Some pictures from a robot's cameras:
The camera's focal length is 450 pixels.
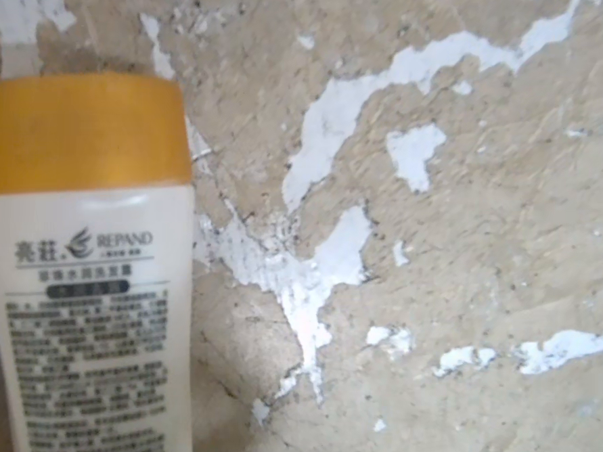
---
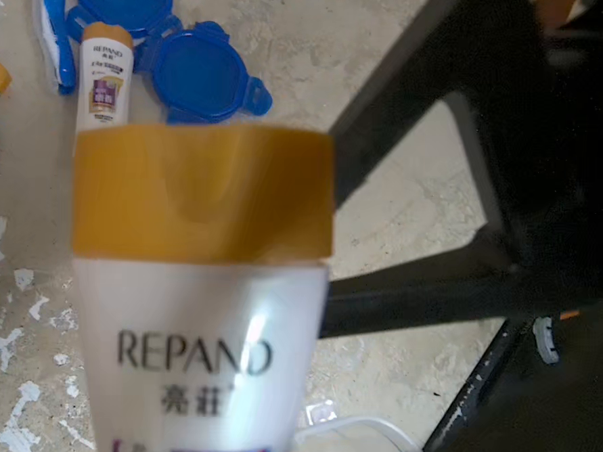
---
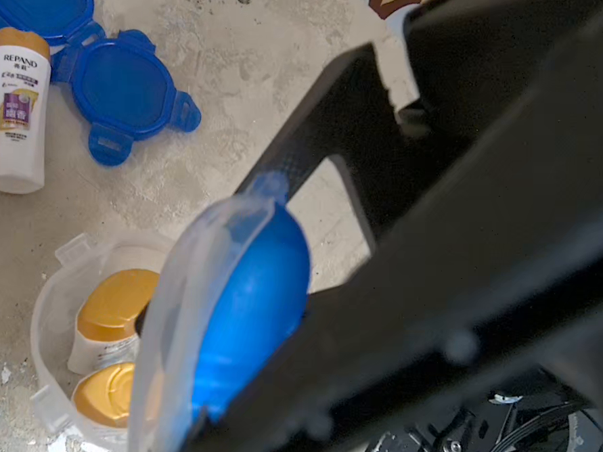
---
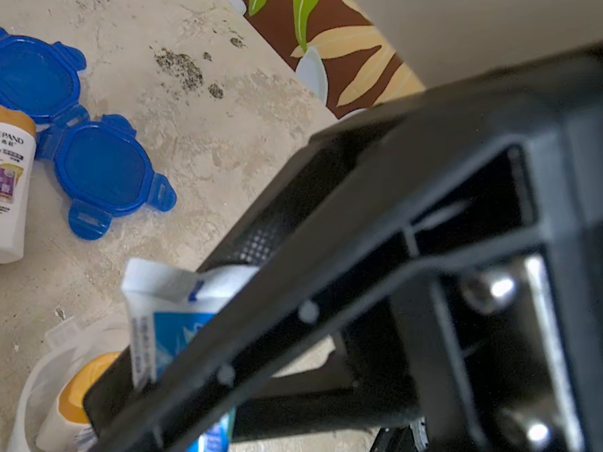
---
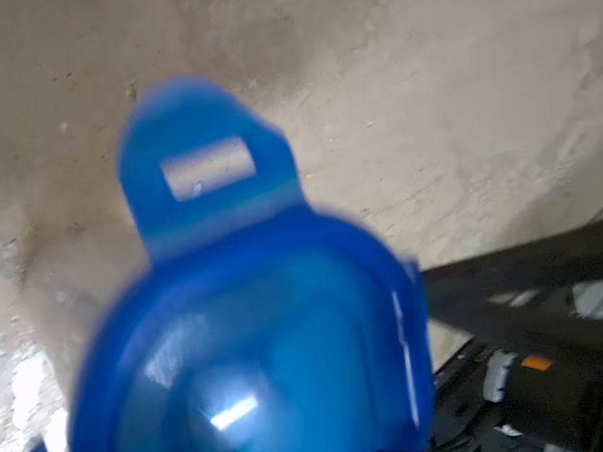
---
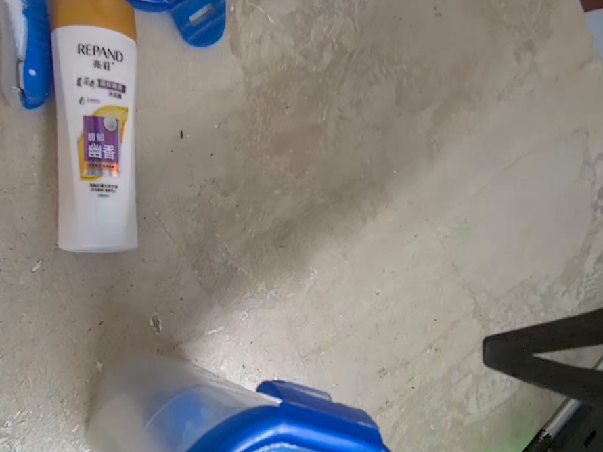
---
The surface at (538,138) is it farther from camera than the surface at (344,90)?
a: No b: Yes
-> b
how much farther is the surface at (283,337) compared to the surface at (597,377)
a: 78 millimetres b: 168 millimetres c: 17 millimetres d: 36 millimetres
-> a
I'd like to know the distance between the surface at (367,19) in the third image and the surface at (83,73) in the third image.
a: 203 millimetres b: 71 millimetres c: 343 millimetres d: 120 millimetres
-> c
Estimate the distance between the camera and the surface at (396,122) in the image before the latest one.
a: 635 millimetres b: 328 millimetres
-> b
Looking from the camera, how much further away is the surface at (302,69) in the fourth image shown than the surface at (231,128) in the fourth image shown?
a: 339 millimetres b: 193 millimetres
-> b
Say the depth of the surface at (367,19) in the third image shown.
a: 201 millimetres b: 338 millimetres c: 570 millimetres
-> c
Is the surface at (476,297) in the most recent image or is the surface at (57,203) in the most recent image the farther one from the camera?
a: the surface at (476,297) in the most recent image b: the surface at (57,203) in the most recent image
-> a
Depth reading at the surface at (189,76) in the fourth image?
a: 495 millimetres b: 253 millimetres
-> a
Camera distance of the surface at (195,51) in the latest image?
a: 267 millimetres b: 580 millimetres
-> a
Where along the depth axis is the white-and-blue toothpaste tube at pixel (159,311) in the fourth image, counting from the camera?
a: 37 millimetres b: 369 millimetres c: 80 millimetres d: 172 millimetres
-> c
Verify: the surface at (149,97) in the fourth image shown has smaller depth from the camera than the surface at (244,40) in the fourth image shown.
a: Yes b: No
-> a
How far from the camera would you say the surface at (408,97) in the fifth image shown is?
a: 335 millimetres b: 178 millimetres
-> a
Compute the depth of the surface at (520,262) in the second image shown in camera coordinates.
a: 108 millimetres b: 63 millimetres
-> a
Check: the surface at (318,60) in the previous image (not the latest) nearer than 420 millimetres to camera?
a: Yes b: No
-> a
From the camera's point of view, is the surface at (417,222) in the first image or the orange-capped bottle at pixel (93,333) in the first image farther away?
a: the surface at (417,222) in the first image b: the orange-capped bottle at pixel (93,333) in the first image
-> a
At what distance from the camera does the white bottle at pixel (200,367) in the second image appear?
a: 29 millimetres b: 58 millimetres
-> b
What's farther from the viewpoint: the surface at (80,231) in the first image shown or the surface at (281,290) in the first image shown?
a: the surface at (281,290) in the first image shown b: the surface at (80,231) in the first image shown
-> a
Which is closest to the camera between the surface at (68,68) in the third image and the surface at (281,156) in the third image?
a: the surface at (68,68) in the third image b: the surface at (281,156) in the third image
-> b
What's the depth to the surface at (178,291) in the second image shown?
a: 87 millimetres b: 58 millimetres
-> b
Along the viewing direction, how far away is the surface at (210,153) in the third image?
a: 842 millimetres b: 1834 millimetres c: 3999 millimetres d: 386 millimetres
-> d
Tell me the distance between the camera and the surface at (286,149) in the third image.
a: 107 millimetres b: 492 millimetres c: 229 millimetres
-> a
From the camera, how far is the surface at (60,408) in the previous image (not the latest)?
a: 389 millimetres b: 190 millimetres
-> b
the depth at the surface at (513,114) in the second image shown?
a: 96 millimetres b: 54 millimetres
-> a
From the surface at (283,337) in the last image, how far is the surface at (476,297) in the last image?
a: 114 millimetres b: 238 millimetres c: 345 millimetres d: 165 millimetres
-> d
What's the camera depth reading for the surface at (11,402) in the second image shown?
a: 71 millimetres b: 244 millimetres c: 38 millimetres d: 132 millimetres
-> b
